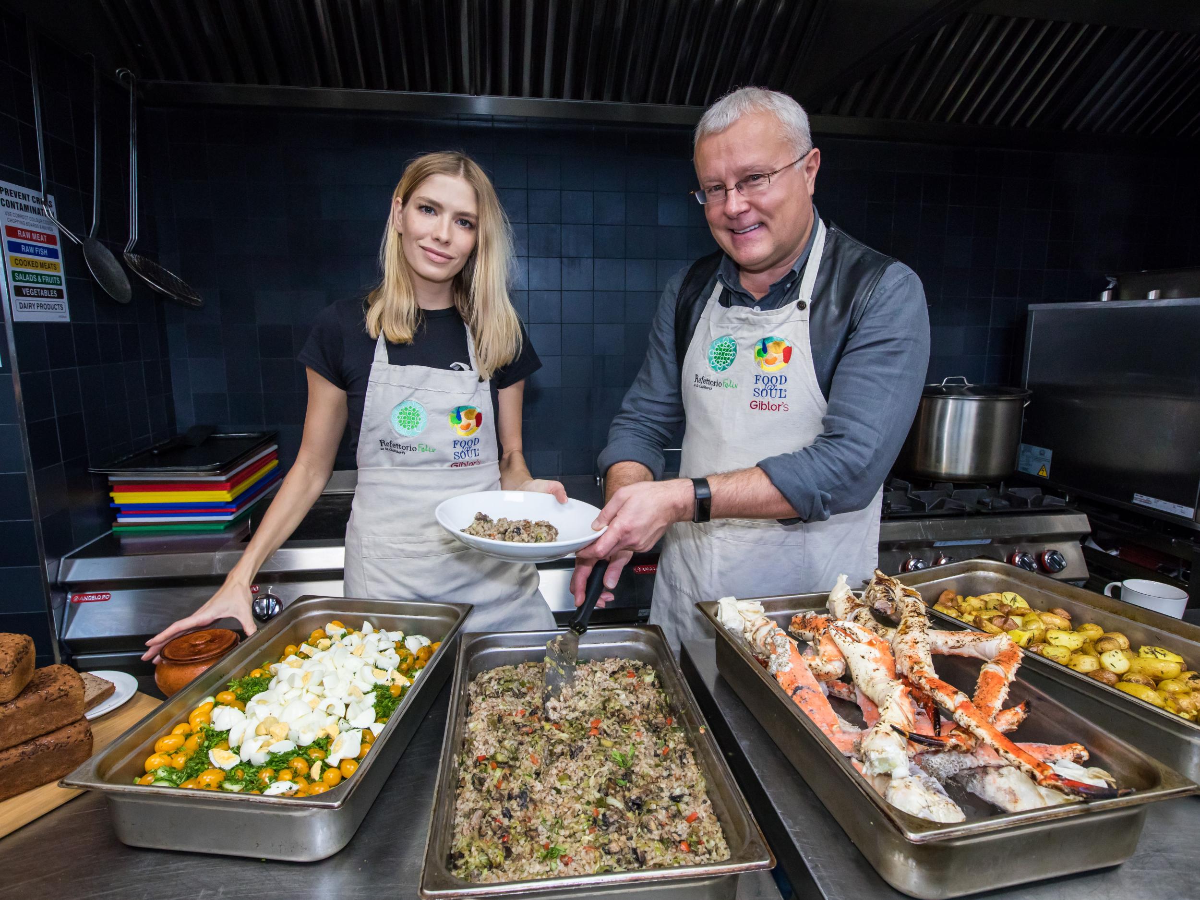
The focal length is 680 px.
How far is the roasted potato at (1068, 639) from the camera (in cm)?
137.0
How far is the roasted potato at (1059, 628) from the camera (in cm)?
145.0
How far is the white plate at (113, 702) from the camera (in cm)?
142.0
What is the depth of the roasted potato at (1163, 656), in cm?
129.2
